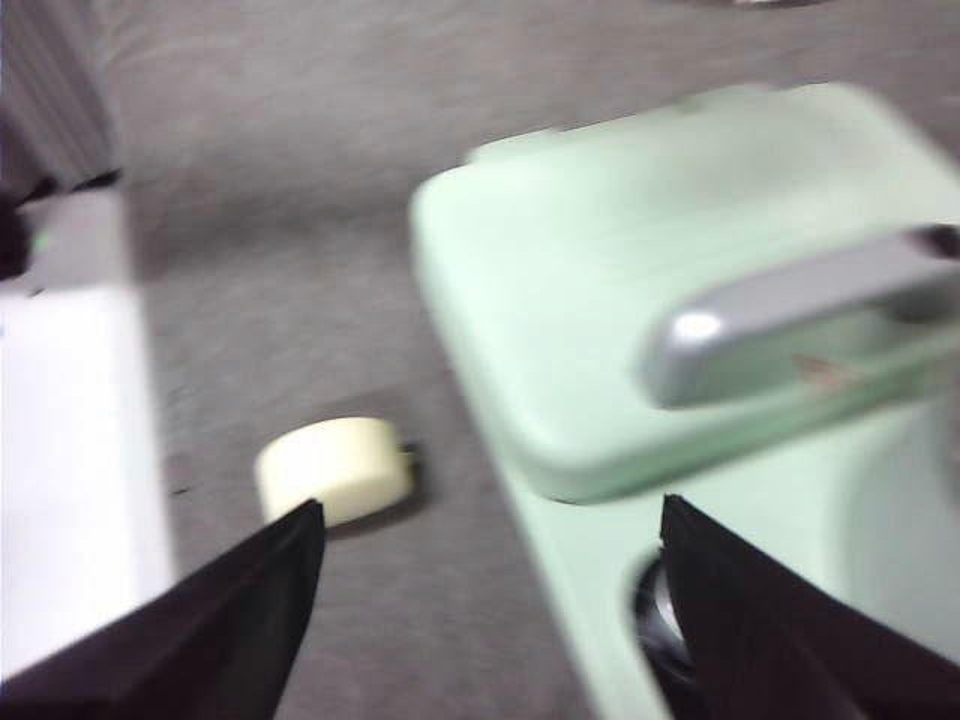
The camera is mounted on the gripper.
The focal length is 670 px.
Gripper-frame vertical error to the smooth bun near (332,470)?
Go 3.0 in down.
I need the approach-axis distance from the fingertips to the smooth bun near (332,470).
5.7 in more.
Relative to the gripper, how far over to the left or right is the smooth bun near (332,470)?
Probably 2.7 in left.
